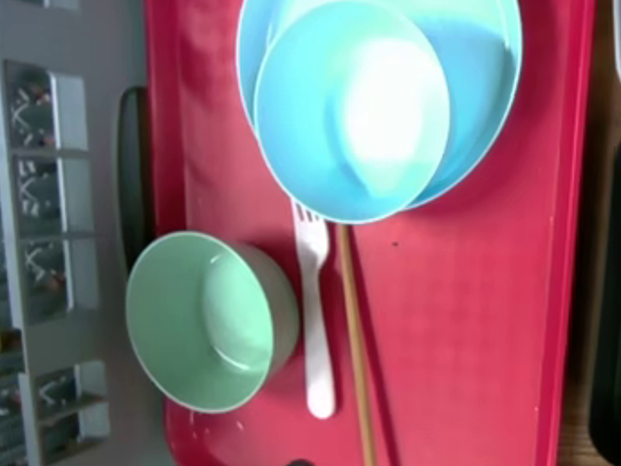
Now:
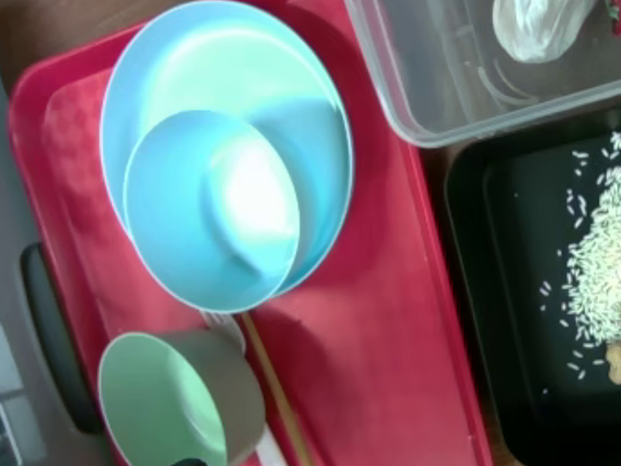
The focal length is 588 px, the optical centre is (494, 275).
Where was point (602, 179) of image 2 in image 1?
out of view
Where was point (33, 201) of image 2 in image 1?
[149, 42]
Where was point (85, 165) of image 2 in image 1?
[214, 20]
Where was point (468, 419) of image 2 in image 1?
[542, 392]
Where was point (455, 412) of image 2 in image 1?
[531, 381]
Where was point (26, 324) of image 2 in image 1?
[110, 166]
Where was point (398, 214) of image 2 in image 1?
[537, 165]
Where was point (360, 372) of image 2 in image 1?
[443, 314]
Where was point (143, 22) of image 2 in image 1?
out of view
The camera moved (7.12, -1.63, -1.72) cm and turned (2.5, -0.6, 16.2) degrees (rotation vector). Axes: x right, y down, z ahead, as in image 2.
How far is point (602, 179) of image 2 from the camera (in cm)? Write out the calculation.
In image 1: out of view, so can't triangulate
Depth by eye ≈ 32.6 cm
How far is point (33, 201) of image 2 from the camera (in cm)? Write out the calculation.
In image 1: (149, 42)
Lens distortion: too large to triangulate
Depth by eye ≈ 41.7 cm
